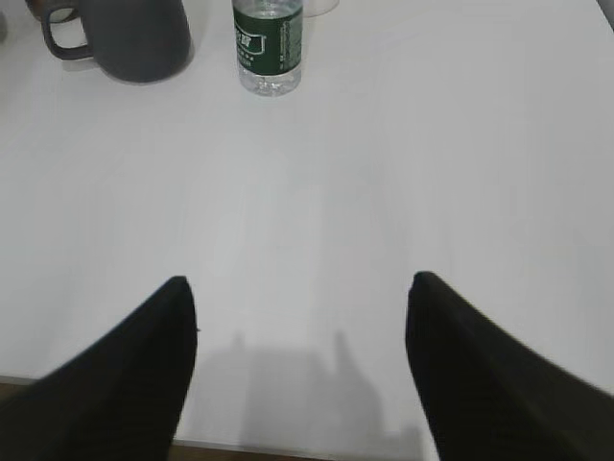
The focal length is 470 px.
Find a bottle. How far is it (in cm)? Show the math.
Position in the image: (267, 24)
Edge pixels: (237, 48), (300, 48)
Apparent span = 300 − 237 = 63 px
True span ≈ 5.2 cm
Depth = focal length × true span ÷ apparent span = 470 × 5.2 ÷ 63 = 38.8 cm
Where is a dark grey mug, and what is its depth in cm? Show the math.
Position in the image: (139, 40)
Edge pixels: (45, 41), (190, 41)
Apparent span = 190 − 45 = 145 px
True span ≈ 12.1 cm
Depth = focal length × true span ÷ apparent span = 470 × 12.1 ÷ 145 = 39.2 cm
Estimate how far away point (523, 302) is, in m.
0.310
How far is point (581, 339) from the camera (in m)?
0.296
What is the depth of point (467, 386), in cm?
8.6
